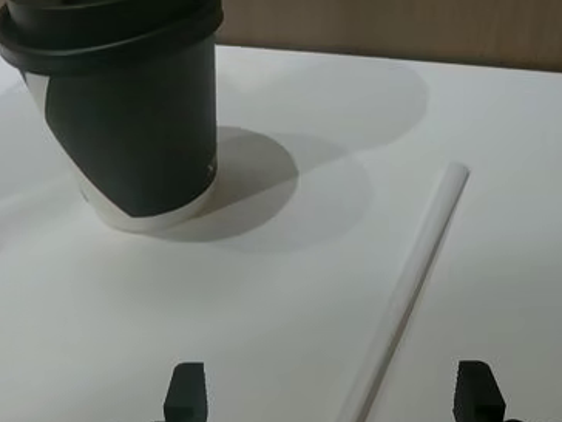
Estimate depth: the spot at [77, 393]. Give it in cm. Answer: 22.0 cm
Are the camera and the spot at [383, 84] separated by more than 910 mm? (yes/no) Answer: no
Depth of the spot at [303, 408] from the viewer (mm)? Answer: 211 mm
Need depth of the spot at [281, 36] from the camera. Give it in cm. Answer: 41.9 cm
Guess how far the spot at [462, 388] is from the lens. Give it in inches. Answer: 6.4 in
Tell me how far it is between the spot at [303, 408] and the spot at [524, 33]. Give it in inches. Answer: 11.0 in
